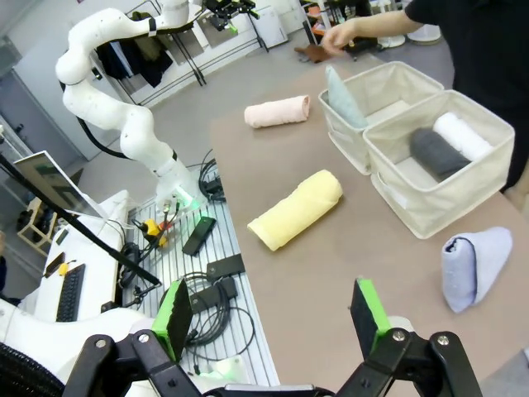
Checking: how far is the dark grey roll seen at (432, 152) from the keyboard seen at (72, 285)? In cm, please. Return JSON. -> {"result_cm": 126.4}
Estimate the actual length of the pink roll seen at (293, 109). In cm, please. Return JSON. -> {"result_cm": 21.8}
I'd like the distance from the camera to the pink roll seen at (293, 109). In cm, please. Return JSON. -> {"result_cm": 92.1}
Give me the range from the camera to the keyboard seen at (72, 285). In cm, please. Return JSON. -> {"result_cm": 97.8}
